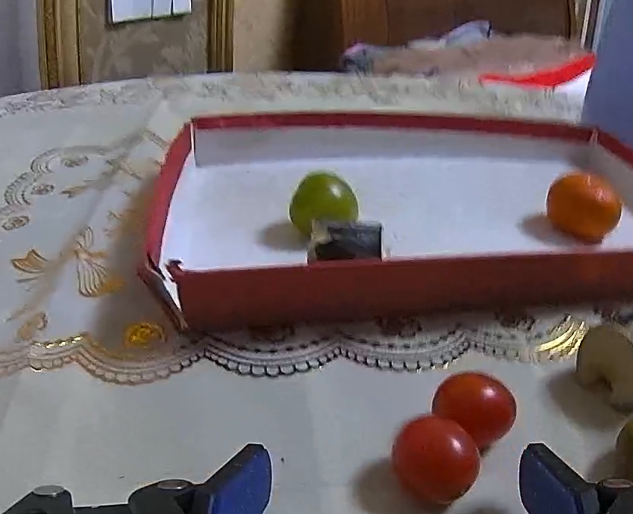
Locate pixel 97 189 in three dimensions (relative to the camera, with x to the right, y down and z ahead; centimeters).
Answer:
(-14.8, -4.8, 36.2)

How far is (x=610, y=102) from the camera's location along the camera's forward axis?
0.474 meters

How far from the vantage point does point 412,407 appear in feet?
0.642

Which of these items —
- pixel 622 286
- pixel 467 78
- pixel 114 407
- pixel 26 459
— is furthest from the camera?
pixel 467 78

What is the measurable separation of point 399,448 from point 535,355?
9.4 centimetres

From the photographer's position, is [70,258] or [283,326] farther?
[70,258]

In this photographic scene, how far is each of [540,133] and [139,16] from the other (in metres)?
0.790

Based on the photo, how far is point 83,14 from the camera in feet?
2.764

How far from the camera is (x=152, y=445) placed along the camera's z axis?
177mm

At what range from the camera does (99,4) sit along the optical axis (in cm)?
86.0

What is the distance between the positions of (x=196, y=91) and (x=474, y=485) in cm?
53.3

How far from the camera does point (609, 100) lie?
47.5 cm

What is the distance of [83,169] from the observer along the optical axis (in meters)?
0.394

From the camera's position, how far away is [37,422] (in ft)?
0.595

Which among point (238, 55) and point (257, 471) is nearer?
point (257, 471)

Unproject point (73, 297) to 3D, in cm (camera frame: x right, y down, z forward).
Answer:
(-11.3, 1.6, 24.6)

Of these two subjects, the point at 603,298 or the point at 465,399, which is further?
the point at 603,298

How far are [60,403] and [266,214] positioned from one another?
168 mm

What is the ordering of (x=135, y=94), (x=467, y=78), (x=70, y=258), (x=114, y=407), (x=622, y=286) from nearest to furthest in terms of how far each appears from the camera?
(x=114, y=407), (x=622, y=286), (x=70, y=258), (x=135, y=94), (x=467, y=78)

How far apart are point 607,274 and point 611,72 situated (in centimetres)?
32.5

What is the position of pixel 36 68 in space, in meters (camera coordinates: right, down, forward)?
(-0.470, -0.318, 0.827)

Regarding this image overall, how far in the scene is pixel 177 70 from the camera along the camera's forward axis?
3.436 feet

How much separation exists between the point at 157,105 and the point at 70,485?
44.6 cm
